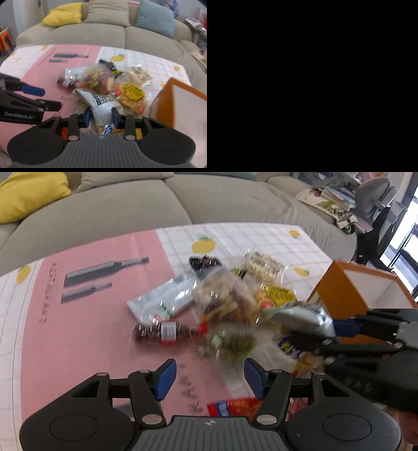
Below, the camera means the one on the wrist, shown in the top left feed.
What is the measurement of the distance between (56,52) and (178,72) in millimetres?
640

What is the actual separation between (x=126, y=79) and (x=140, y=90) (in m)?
0.08

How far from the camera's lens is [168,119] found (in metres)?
0.12

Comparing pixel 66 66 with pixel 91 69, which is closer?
pixel 91 69

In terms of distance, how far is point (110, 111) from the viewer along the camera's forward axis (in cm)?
12.3

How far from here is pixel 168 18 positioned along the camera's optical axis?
66.3 cm

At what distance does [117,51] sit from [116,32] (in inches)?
12.57

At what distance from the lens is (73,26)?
710 millimetres

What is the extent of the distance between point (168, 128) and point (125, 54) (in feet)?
1.39

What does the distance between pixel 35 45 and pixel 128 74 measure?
64.4 centimetres

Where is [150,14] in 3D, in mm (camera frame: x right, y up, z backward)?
(503, 759, -708)

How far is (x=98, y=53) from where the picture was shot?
42.5 centimetres

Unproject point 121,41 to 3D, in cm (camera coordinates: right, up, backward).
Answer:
(12.3, 29.8, -56.7)

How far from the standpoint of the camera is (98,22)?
767 mm

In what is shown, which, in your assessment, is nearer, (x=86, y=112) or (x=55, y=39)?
(x=86, y=112)

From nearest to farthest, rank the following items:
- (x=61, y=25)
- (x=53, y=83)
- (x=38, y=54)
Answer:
1. (x=53, y=83)
2. (x=38, y=54)
3. (x=61, y=25)

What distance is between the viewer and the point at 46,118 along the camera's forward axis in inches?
8.54

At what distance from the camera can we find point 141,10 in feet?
2.37

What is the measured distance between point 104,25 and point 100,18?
4.65 inches

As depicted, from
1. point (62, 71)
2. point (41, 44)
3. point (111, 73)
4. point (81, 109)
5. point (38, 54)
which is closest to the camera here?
point (81, 109)

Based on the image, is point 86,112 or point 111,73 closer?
point 86,112

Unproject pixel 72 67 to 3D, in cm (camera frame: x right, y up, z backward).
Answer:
(-11.5, 7.5, -35.3)

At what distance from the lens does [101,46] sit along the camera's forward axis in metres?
0.50
